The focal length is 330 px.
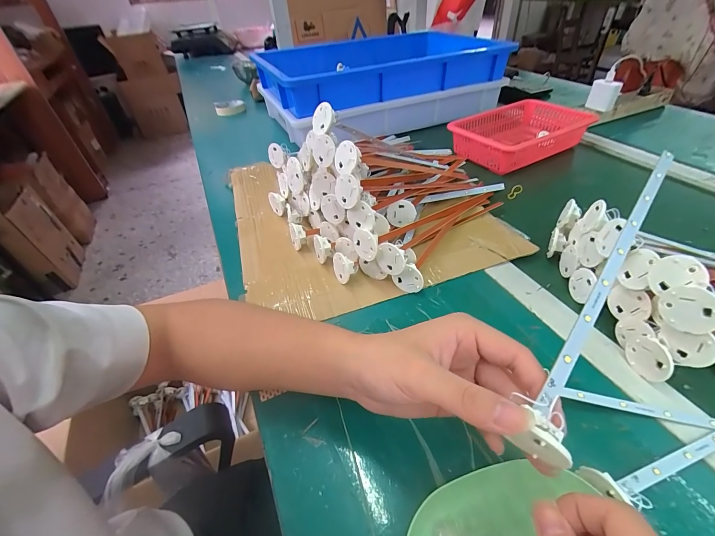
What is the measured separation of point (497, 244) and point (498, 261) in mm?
33

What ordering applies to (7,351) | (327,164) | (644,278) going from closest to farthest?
1. (7,351)
2. (644,278)
3. (327,164)

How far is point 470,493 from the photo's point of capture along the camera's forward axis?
22.5 cm

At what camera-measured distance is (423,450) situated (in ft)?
0.855

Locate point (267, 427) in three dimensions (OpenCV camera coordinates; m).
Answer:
(-0.081, 0.142, 0.291)

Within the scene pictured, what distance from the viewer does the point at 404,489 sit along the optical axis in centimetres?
24.8

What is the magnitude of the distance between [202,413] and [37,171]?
2.372 meters

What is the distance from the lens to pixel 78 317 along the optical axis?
267 mm

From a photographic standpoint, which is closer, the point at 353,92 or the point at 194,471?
the point at 194,471

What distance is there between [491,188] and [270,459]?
19.22 inches

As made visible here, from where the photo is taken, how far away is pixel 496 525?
0.730 feet

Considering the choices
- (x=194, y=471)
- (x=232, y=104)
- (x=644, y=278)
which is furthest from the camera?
(x=232, y=104)

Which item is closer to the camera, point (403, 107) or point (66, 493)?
point (66, 493)

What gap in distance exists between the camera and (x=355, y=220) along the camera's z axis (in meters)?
0.386

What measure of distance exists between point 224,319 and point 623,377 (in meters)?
0.365

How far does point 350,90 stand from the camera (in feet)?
2.293

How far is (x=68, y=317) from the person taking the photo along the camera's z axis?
26.0 centimetres

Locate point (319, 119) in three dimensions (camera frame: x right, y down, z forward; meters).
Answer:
(-0.051, -0.196, 0.433)

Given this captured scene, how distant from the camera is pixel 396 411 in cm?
23.4

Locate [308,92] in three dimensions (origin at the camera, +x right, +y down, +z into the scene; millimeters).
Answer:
(-99, -356, 664)

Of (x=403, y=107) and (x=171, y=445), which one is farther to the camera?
(x=403, y=107)

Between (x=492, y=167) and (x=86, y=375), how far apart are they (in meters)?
0.645

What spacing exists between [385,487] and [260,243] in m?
0.375
